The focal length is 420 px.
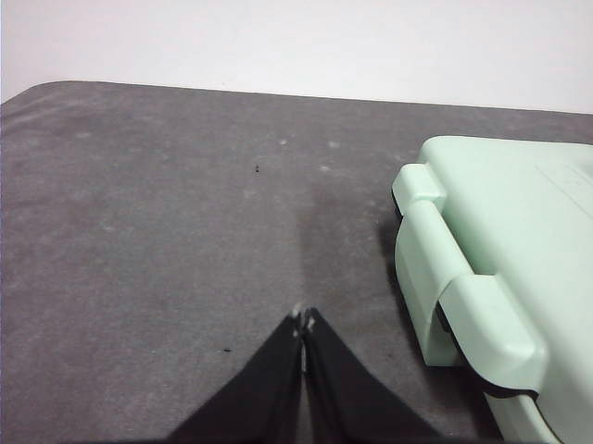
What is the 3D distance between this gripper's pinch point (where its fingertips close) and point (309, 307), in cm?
17.0

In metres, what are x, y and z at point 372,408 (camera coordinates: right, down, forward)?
(0.012, 0.032, 0.072)

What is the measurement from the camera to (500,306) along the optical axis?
189 mm

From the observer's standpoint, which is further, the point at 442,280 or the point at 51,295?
the point at 51,295

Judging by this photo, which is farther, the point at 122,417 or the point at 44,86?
the point at 44,86

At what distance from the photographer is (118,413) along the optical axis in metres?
0.22

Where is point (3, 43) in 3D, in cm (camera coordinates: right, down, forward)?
(-44.7, -26.8, 62.3)

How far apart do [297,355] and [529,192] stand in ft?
0.73

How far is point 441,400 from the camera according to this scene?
0.784 feet

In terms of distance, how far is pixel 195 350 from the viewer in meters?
0.26

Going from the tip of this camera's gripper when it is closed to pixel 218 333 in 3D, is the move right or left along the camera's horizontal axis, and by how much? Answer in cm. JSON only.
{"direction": "left", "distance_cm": 5.5}

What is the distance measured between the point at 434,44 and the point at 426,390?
22.40 inches

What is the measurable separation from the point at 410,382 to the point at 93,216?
285mm

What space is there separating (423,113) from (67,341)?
0.58 meters

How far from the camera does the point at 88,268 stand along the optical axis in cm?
30.7

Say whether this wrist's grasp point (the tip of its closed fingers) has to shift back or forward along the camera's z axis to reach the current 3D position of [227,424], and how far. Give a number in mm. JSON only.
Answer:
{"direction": "back", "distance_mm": 54}

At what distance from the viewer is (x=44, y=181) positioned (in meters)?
0.40

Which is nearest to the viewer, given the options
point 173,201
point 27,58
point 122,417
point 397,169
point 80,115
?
point 122,417

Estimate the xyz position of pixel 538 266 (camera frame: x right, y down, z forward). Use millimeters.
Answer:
(112, 21, 201)

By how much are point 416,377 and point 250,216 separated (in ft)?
0.65

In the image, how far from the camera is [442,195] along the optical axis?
0.896 ft

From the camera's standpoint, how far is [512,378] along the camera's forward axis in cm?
17.5

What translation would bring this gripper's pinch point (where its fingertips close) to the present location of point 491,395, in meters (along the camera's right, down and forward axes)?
(0.081, 0.046, 0.060)

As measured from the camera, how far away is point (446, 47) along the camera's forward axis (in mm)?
657

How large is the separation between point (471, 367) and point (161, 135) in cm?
44.3

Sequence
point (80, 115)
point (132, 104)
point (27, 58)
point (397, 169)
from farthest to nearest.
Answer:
point (27, 58), point (132, 104), point (80, 115), point (397, 169)
